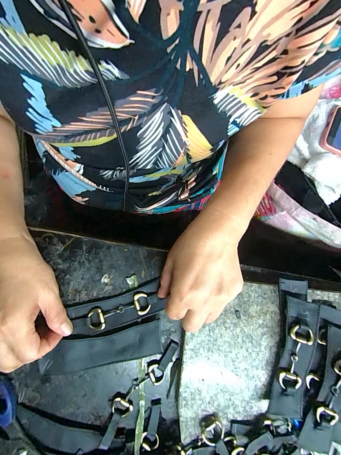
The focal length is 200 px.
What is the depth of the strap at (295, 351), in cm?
23.7
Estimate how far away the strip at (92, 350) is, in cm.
24.2
